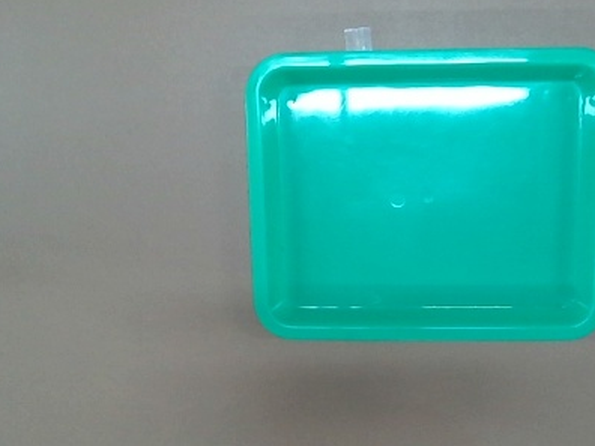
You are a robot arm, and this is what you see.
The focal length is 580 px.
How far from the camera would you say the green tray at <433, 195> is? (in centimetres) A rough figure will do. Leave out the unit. 55
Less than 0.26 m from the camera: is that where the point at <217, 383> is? No.
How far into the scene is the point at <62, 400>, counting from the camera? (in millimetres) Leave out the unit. 642
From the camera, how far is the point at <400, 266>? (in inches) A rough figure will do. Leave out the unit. 22
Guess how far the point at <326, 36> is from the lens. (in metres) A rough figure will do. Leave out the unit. 0.55
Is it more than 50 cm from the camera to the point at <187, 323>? Yes.
